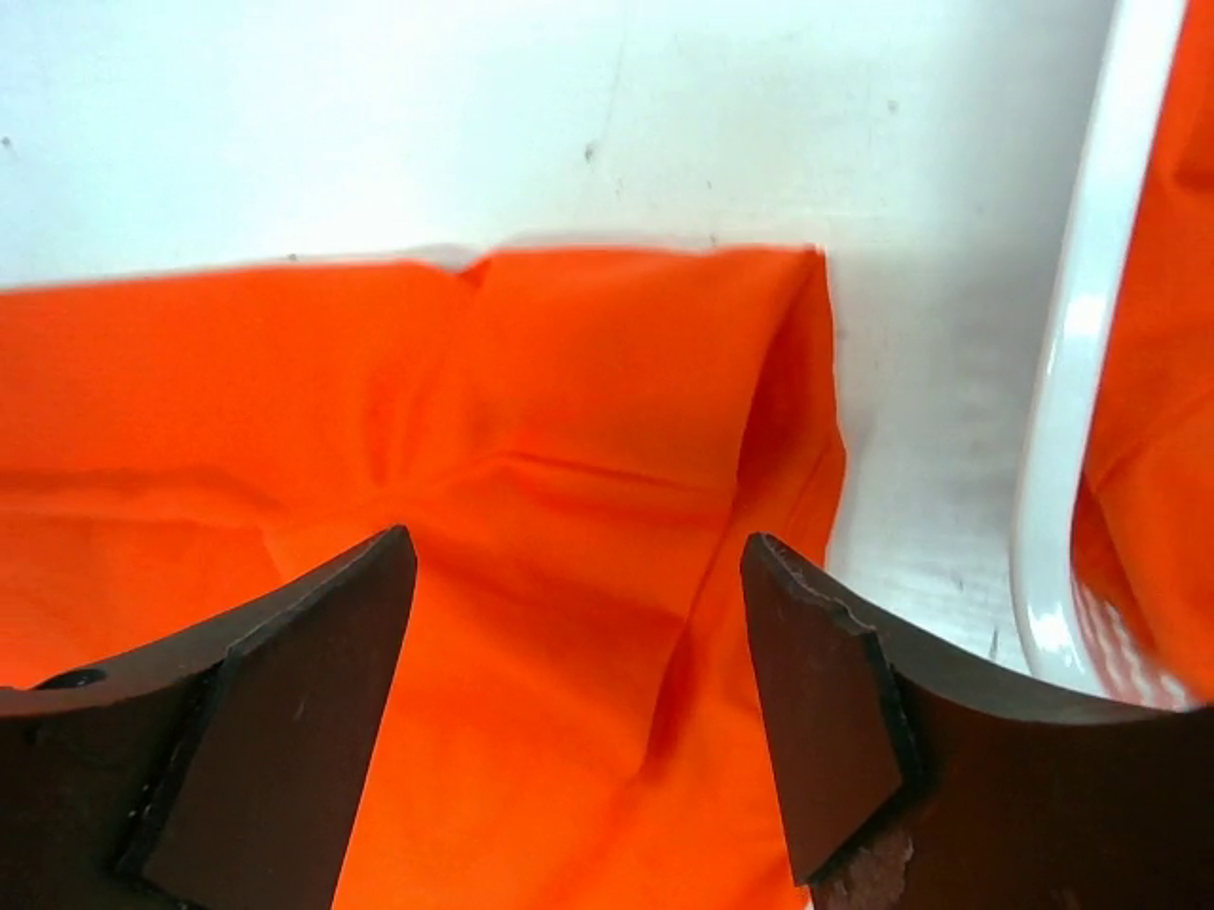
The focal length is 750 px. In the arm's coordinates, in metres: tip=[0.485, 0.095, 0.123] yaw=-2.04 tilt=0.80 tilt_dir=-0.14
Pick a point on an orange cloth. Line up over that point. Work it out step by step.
Orange cloth: at (579, 425)
Where the gripper would land: (684, 476)
Offset right in the picture: about -0.036 m
Offset up in the picture: about 0.015 m
Picture right, in the arm's axes = (cos(yaw), sin(yaw)) = (cos(-2.04), sin(-2.04)) = (-0.452, -0.892)
Picture up, in the arm's axes = (-sin(yaw), cos(yaw)) = (0.892, -0.452)
Move = offset right * picture right + offset up * picture up = -0.036 * (-0.452, -0.892) + 0.015 * (0.892, -0.452) = (0.030, 0.025) m
Target = tip + move = (0.485, 0.095) + (0.030, 0.025) = (0.515, 0.120) m
Length of the move = sqrt(0.030^2 + 0.025^2) = 0.039 m
Lined up before moving (within 0.02 m)? 0.039 >= 0.02, so no
